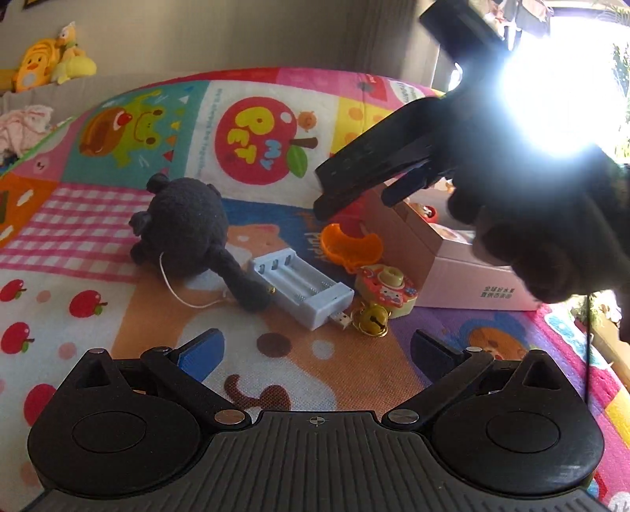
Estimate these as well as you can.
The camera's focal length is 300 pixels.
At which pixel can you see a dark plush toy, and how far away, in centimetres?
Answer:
(185,225), 19 cm
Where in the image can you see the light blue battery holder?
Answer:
(303,288)
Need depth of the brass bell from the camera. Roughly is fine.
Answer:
roughly 20 cm
